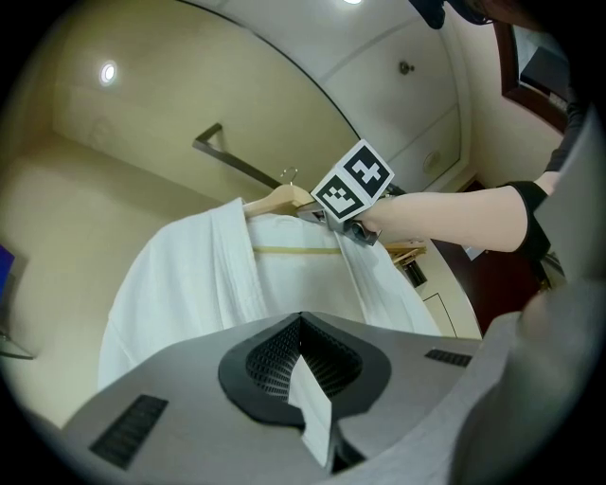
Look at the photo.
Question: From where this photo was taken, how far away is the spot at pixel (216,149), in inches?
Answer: 9.8

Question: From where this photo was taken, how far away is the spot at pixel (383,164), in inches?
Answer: 6.0

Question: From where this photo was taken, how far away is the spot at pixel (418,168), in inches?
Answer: 32.4

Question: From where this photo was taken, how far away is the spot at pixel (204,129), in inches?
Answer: 13.0

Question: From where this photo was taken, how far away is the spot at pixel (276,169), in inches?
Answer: 20.4

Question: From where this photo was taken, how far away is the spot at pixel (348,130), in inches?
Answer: 17.3

